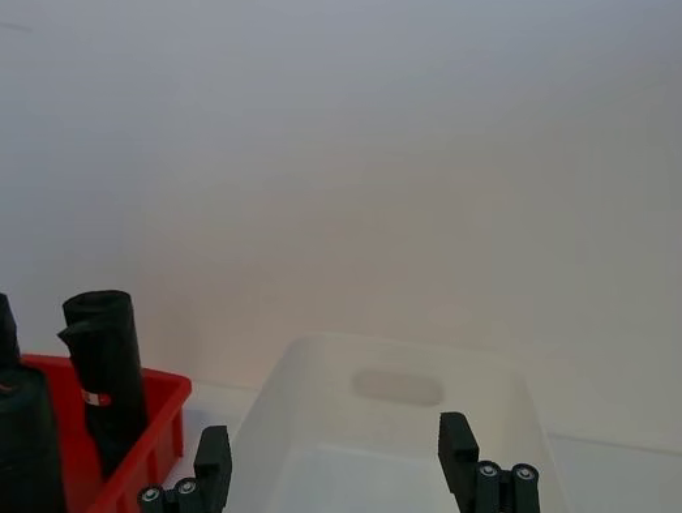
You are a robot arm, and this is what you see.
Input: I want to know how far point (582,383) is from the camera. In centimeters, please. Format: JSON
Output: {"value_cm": 49.0}
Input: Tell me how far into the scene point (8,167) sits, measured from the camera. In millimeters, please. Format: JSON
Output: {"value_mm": 506}
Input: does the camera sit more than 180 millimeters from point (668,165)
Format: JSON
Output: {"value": true}
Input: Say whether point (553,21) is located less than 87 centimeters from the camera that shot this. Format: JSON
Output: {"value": true}
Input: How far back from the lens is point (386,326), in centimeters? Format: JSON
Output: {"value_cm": 50.3}
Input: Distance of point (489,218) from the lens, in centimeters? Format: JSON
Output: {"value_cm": 45.1}
